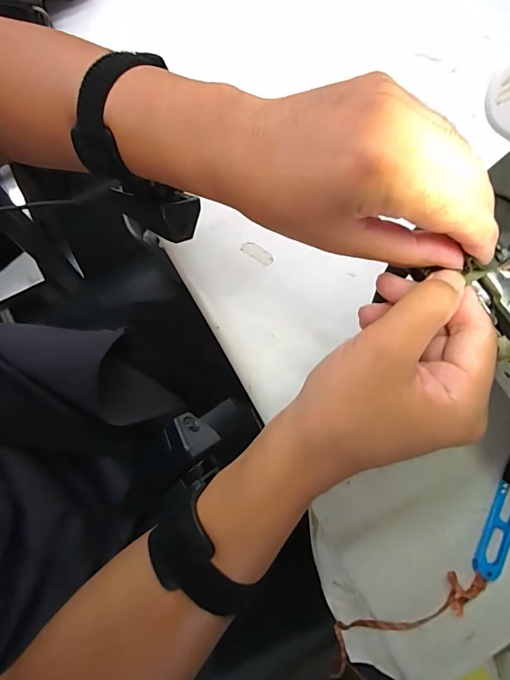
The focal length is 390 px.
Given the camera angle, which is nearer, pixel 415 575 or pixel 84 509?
pixel 415 575

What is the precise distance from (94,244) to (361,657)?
102.4 cm

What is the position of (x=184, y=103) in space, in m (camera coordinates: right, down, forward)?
(-0.037, -0.123, 0.199)

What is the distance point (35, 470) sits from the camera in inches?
14.83

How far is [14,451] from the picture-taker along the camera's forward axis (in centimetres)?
37.1

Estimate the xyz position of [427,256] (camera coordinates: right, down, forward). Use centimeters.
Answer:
(8.7, -4.3, 19.5)

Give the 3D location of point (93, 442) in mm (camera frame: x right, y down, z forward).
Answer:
(-162, 102, 404)

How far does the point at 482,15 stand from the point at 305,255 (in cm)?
43.8

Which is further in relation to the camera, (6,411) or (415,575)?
(6,411)

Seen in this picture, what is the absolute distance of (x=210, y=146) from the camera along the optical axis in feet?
0.627

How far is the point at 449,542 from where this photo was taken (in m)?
0.295

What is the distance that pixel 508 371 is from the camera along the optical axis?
21.6 centimetres

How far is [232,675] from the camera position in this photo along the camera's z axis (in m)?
0.900

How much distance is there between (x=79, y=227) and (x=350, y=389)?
1.033 metres

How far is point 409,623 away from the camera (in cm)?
28.0

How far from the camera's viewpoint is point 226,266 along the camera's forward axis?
1.157ft

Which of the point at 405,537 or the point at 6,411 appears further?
the point at 6,411

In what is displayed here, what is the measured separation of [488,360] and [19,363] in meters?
0.398

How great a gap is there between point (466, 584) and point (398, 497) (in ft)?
0.222

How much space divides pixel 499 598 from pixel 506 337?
7.96 inches

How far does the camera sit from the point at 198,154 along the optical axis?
0.197m

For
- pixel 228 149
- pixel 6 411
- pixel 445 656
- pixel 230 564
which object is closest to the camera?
pixel 228 149

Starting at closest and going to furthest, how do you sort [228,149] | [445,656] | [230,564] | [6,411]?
[228,149] → [230,564] → [445,656] → [6,411]
